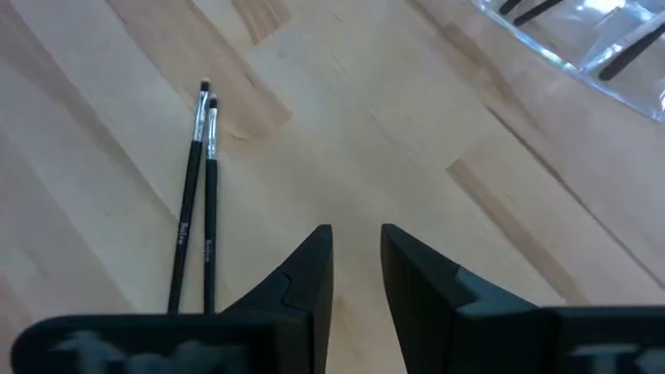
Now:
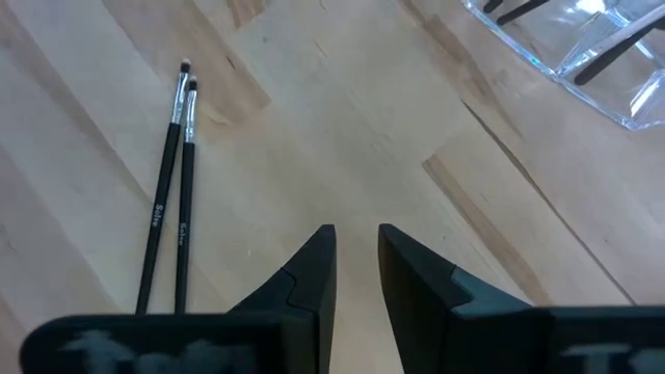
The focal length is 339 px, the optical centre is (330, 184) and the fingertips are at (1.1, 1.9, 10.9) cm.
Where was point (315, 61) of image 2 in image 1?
[334, 74]
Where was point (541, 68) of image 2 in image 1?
[562, 66]
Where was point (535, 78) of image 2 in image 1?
[557, 76]
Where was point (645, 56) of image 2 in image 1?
out of view
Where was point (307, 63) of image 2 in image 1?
[326, 77]
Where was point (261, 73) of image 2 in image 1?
[279, 88]
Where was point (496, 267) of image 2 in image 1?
[527, 268]
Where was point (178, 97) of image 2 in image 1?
[199, 115]
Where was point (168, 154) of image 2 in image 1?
[191, 171]
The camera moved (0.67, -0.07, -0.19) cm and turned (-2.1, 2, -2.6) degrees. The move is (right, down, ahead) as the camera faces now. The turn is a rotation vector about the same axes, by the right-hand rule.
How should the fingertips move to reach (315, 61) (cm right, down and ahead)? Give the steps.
Same point in image 1: (334, 74)
Lens distortion: small
With the camera's turn undone = (334, 74) rotated by (2.1, -2, 2.6) degrees = (327, 60)
Disparity in x = 327 - 315 = 12 px
Pixels from centre = 327 - 330 = -3 px
Depth = (focal length * move right - pixels from centre * move ahead) / disparity = (339 * 0.67 - (-3) * (-0.19)) / 12 = (227.13 - 0.57) / 12 = 226.56 / 12 = 18.9 cm
Right of the camera = (x - centre x) * depth / focal length = (315 - 330) * 18.9 / 339 = -0.8 cm
Down from the camera = (y - centre y) * depth / focal length = (61 - 184) * 18.9 / 339 = -6.9 cm
From the fingertips = (right, down, depth) - fingertips = (-0.8, -6.9, 18.9) - (1.1, 1.9, 10.9) = (-1.9, -8.8, 8.0) cm
Between the fingers? no
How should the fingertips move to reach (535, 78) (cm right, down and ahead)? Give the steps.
Same point in image 1: (557, 76)
Lens distortion: small
With the camera's turn undone = (557, 76) rotated by (2.1, -2, 2.6) degrees = (548, 75)
Disparity in x = 548 - 535 = 13 px
Pixels from centre = 548 - 330 = 218 px
Depth = (focal length * move right - pixels from centre * move ahead) / disparity = (339 * 0.67 - 218 * (-0.19)) / 13 = (227.13 - (-41.42)) / 13 = 268.55 / 13 = 20.7 cm
Right of the camera: about 12.7 cm
Down from the camera: about -6.5 cm
From the fingertips = (right, down, depth) - fingertips = (12.7, -6.5, 20.7) - (1.1, 1.9, 10.9) = (11.6, -8.4, 9.8) cm
Between the fingers? no
